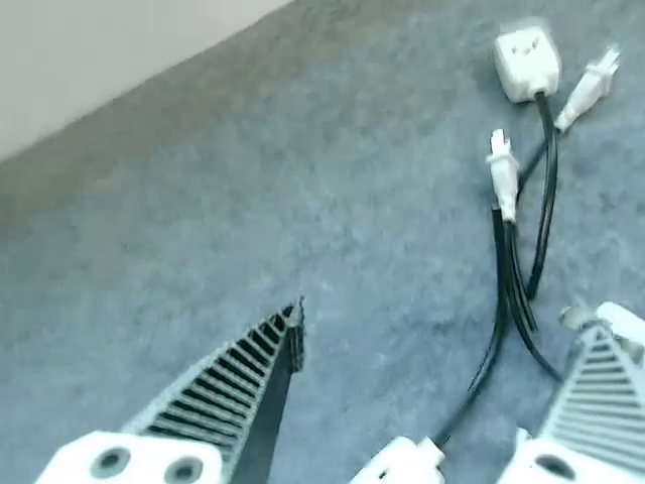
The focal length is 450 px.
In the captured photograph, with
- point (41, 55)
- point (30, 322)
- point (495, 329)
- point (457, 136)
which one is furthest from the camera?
point (41, 55)

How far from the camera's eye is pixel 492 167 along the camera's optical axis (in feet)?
0.83

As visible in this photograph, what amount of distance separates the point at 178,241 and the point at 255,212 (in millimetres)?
65

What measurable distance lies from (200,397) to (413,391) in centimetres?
16.3

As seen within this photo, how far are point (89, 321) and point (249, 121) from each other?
0.635ft

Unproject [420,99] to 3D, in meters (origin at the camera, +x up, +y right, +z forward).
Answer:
(0.096, 0.067, 0.304)

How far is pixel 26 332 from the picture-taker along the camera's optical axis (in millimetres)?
360

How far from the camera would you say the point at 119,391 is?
30.0 centimetres

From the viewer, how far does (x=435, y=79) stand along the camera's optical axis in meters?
0.31

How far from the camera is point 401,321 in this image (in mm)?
247

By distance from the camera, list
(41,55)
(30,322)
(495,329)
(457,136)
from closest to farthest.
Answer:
(495,329) → (457,136) → (30,322) → (41,55)

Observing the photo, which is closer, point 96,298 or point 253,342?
point 253,342

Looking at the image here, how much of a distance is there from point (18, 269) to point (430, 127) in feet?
1.20

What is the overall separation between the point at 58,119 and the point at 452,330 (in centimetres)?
48.6

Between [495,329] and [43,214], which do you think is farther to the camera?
[43,214]

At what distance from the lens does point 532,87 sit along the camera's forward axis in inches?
10.46

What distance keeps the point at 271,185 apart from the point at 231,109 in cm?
9.6

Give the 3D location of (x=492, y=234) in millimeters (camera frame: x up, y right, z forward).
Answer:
(5, 93, 248)

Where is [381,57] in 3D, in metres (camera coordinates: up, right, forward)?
(0.136, 0.045, 0.335)

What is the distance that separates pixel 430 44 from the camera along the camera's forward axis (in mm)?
321

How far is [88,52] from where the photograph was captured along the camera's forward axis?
470 millimetres

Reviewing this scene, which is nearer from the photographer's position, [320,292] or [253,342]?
[253,342]

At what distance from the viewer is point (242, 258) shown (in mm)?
306
